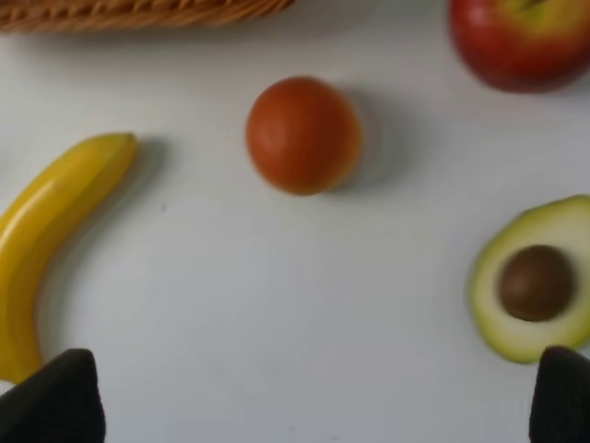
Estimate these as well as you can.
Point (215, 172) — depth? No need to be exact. 356 millimeters
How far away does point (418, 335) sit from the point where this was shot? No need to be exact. 326 millimeters
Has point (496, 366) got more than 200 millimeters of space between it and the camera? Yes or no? yes
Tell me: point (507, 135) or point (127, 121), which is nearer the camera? point (507, 135)
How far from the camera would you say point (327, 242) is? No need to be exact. 339 millimeters
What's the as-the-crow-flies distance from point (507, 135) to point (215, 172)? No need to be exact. 176 millimeters
